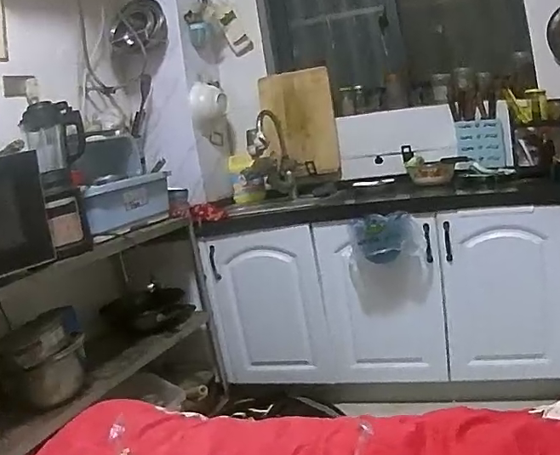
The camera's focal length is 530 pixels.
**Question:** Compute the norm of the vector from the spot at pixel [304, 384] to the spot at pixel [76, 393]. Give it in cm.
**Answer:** 88.8cm

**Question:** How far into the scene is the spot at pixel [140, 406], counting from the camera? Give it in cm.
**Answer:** 74.4cm

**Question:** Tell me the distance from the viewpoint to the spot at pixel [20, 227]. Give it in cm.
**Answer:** 105.7cm

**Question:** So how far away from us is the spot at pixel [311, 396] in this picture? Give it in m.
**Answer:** 1.856m

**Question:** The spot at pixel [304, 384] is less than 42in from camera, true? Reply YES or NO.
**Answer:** NO

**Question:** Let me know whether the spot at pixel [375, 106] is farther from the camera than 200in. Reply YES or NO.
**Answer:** NO

